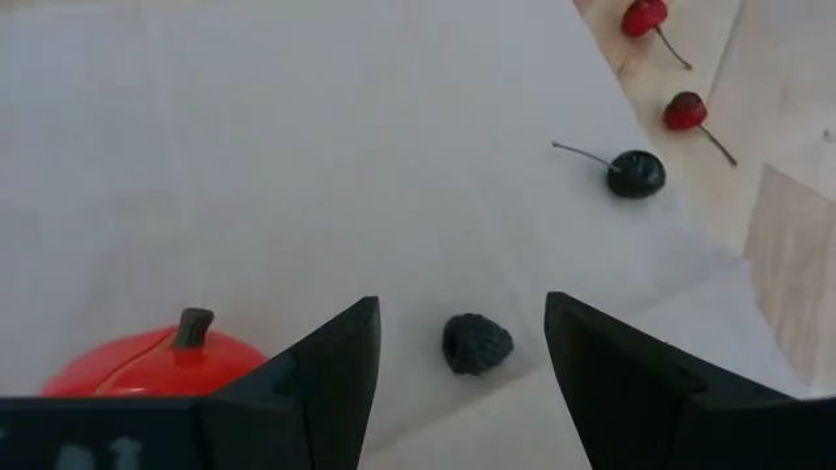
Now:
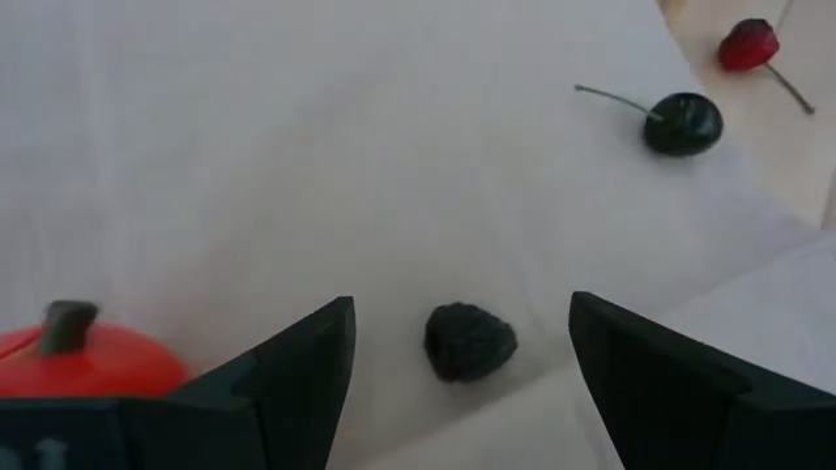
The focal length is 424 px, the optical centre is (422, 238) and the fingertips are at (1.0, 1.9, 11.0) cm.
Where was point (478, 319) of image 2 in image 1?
[485, 326]
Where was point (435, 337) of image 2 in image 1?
[451, 340]
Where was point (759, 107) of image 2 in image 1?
[695, 159]
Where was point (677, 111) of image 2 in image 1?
[631, 165]
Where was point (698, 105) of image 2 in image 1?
[646, 160]
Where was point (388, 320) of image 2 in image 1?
[413, 327]
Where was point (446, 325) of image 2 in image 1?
[460, 331]
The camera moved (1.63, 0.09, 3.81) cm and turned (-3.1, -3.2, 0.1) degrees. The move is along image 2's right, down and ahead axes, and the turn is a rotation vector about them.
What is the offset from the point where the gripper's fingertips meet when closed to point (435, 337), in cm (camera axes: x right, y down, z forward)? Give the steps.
In image 1: (451, 340)
Lens distortion: small
Corrected for the turn = (451, 340) rotated by (3.1, 3.2, -0.1) degrees = (475, 316)
Parallax in x = 475 − 435 = 40 px
Pixels from centre = 475 − 422 = 53 px
Depth = (focal length × move right − pixels from centre × move ahead) ÷ parallax = (424 × 1.63 − 53 × 3.81) ÷ 40 = (691.12 − 201.93) ÷ 40 = 489.19 ÷ 40 = 12.2 cm
Right of the camera = (x − centre x) × depth ÷ focal length = (435 − 422) × 12.2 ÷ 424 = 0.4 cm
Down from the camera = (y − centre y) × depth ÷ focal length = (337 − 238) × 12.2 ÷ 424 = 2.8 cm
Offset = (right, down, depth) − fingertips = (0.4, 2.8, 12.2) − (1.0, 1.9, 11.0) = (-0.6, 0.9, 1.2) cm
If I closed now, would that point be between the fingertips? maybe
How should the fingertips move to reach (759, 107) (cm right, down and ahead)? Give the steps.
In image 1: (695, 159)
Lens distortion: small
Corrected for the turn = (695, 159) rotated by (3.1, 3.2, -0.1) degrees = (733, 131)
Parallax in x = 733 − 759 = -26 px
Pixels from centre = 733 − 422 = 311 px
Depth = (focal length × move right − pixels from centre × move ahead) ÷ parallax = (424 × 1.63 − 311 × 3.81) ÷ (-26) = (691.12 − 1184.91) ÷ (-26) = -493.79 ÷ (-26) = 19.0 cm
Right of the camera ≈ 15.4 cm
Down from the camera ≈ -6.0 cm
Offset = (right, down, depth) − fingertips = (15.4, -6.0, 19.0) − (1.0, 1.9, 11.0) = (14.4, -7.9, 8.0) cm
If I closed now, would that point be between the fingertips? no
